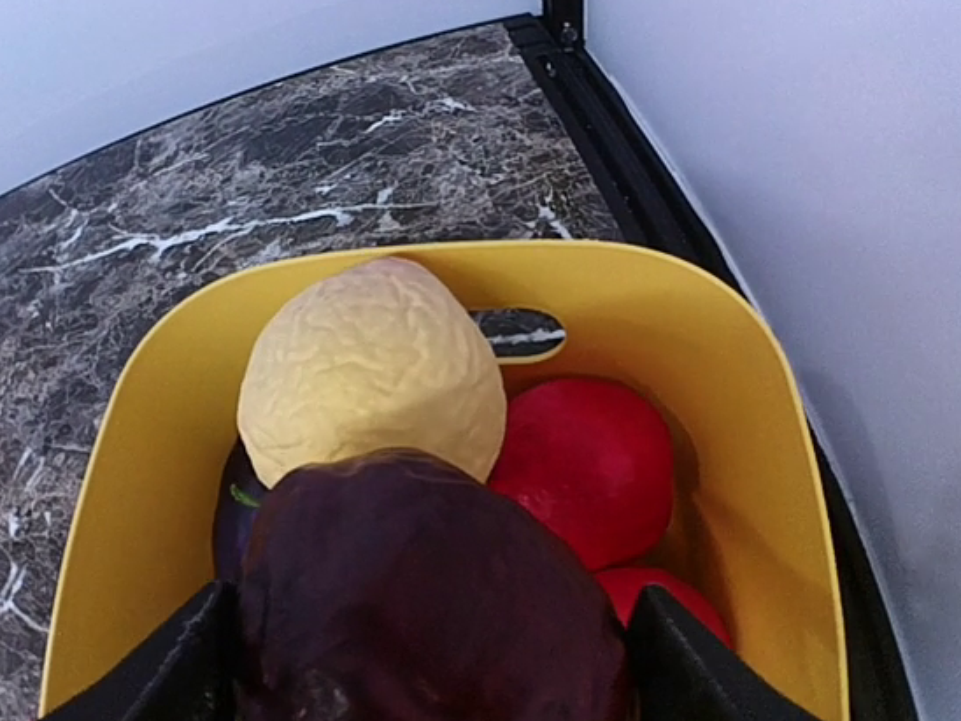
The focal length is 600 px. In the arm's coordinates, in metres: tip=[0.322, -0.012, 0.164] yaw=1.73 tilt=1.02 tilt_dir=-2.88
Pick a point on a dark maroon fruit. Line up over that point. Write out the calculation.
Dark maroon fruit: at (432, 595)
Spot straight below the gripper: (435, 618)
Gap right in the image ~ 0.003 m
Gap up in the image ~ 0.002 m
Image right, in the arm's axes = (cos(yaw), sin(yaw)) = (cos(1.73), sin(1.73)) = (-0.159, 0.987)
Image up, in the arm's axes = (-sin(yaw), cos(yaw)) = (-0.987, -0.159)
Move = gap right * image right + gap up * image up = 0.003 * (-0.159, 0.987) + 0.002 * (-0.987, -0.159) = (-0.002, 0.003) m
Target = tip + move = (0.322, -0.012) + (-0.002, 0.003) = (0.320, -0.009) m
Distance to move = sqrt((-0.002)**2 + 0.003**2) = 0.004 m
Lined up before the move (within 0.02 m)? 0.004 < 0.02, so yes
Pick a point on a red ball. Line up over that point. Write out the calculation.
Red ball: at (584, 462)
Spot straight below the gripper: (435, 618)
Gap right in the image ~ 0.035 m
Gap up in the image ~ 0.054 m
Image right, in the arm's axes = (cos(yaw), sin(yaw)) = (cos(1.73), sin(1.73)) = (-0.159, 0.987)
Image up, in the arm's axes = (-sin(yaw), cos(yaw)) = (-0.987, -0.159)
Move = gap right * image right + gap up * image up = 0.035 * (-0.159, 0.987) + 0.054 * (-0.987, -0.159) = (-0.059, 0.026) m
Target = tip + move = (0.322, -0.012) + (-0.059, 0.026) = (0.263, 0.014) m
Distance to move = sqrt((-0.059)**2 + 0.026**2) = 0.064 m
Lined up before the move (within 0.02 m)? 0.064 >= 0.02, so no
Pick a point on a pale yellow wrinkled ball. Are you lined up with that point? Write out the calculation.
Pale yellow wrinkled ball: at (370, 367)
Spot straight below the gripper: (435, 618)
Gap right in the image ~ -0.019 m
Gap up in the image ~ 0.061 m
Image right, in the arm's axes = (cos(yaw), sin(yaw)) = (cos(1.73), sin(1.73)) = (-0.159, 0.987)
Image up, in the arm's axes = (-sin(yaw), cos(yaw)) = (-0.987, -0.159)
Move = gap right * image right + gap up * image up = -0.019 * (-0.159, 0.987) + 0.061 * (-0.987, -0.159) = (-0.057, -0.028) m
Target = tip + move = (0.322, -0.012) + (-0.057, -0.028) = (0.265, -0.040) m
Distance to move = sqrt((-0.057)**2 + (-0.028)**2) = 0.064 m
Lined up (within 0.02 m)? 0.064 >= 0.02, so no
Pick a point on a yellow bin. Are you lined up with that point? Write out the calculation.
Yellow bin: at (135, 472)
Spot straight below the gripper: (435, 618)
Gap right in the image ~ -0.109 m
Gap up in the image ~ 0.045 m
Image right, in the arm's axes = (cos(yaw), sin(yaw)) = (cos(1.73), sin(1.73)) = (-0.159, 0.987)
Image up, in the arm's axes = (-sin(yaw), cos(yaw)) = (-0.987, -0.159)
Move = gap right * image right + gap up * image up = -0.109 * (-0.159, 0.987) + 0.045 * (-0.987, -0.159) = (-0.027, -0.115) m
Target = tip + move = (0.322, -0.012) + (-0.027, -0.115) = (0.295, -0.127) m
Distance to move = sqrt((-0.027)**2 + (-0.115)**2) = 0.118 m
Lined up (within 0.02 m)? 0.118 >= 0.02, so no
